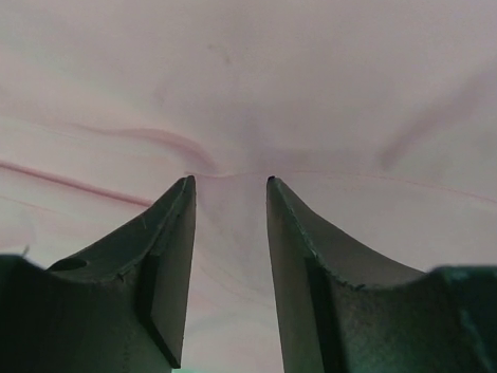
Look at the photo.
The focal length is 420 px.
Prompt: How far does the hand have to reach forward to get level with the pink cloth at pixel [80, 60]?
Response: 8.0 cm.

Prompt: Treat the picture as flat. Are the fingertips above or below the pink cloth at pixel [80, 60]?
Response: Below.

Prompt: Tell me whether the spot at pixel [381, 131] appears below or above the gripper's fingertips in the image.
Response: Above.

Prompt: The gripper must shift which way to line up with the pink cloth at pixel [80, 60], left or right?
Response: Left.

